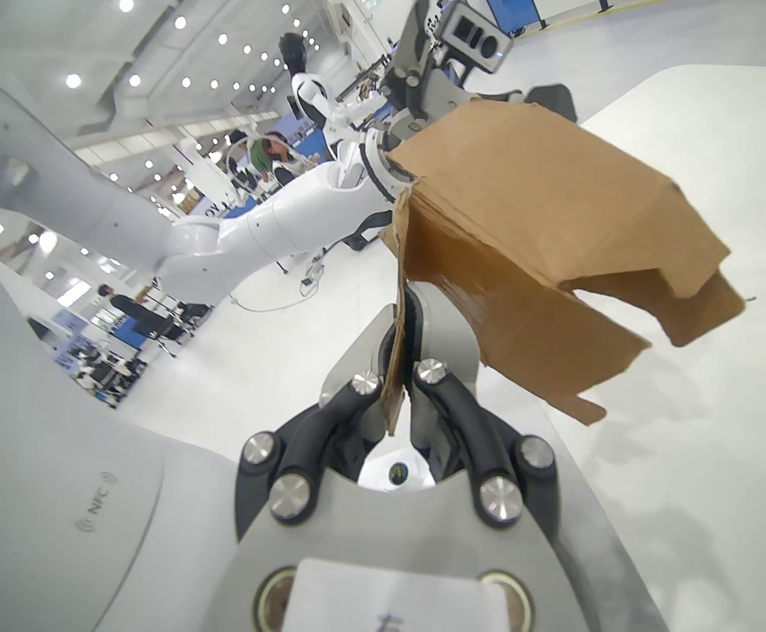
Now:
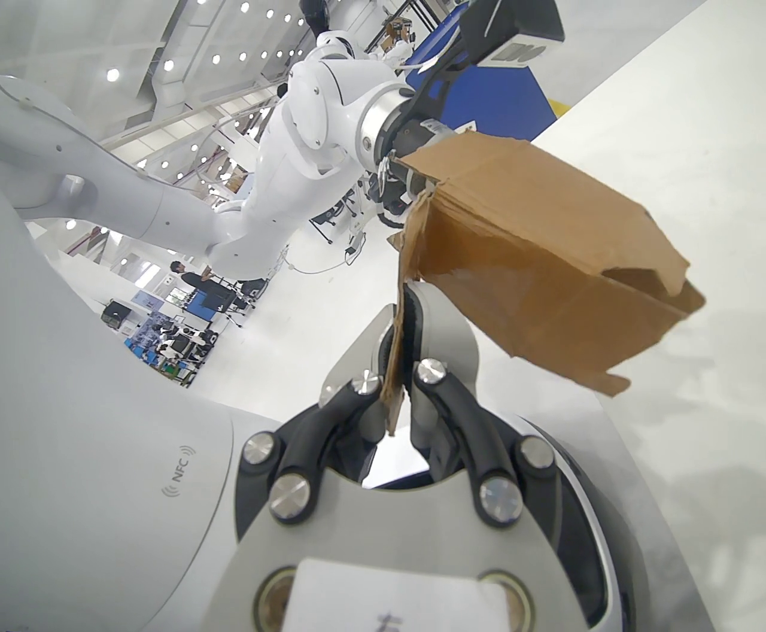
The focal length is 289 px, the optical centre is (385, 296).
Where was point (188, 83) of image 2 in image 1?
[152, 100]
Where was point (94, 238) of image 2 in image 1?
[21, 247]
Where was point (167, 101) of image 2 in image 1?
[127, 115]
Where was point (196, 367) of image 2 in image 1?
[116, 400]
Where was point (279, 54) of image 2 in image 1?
[251, 87]
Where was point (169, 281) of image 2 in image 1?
[97, 302]
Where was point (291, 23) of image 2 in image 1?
[267, 61]
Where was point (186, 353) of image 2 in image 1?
[106, 383]
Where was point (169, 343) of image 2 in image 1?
[87, 371]
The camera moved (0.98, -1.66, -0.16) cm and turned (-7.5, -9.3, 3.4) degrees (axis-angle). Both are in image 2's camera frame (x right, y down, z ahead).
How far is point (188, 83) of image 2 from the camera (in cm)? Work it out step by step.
Same point in image 1: (152, 100)
Lens distortion: too large to triangulate
Depth by eye ≈ 472.8 cm
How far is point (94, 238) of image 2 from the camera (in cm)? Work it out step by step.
Same point in image 1: (21, 247)
Lens distortion: too large to triangulate
Depth by eye ≈ 441.9 cm
